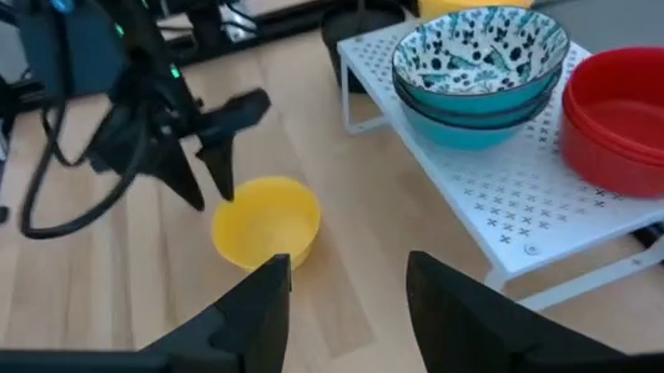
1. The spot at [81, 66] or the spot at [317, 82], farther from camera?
The spot at [317, 82]
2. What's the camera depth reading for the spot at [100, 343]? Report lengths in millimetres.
Approximately 395 millimetres
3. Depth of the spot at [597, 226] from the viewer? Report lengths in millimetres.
Approximately 296 millimetres
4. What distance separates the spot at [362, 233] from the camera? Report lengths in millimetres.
Approximately 462 millimetres
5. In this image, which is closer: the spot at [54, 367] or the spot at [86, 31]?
The spot at [54, 367]
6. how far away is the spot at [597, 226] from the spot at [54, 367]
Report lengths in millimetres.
Approximately 339 millimetres
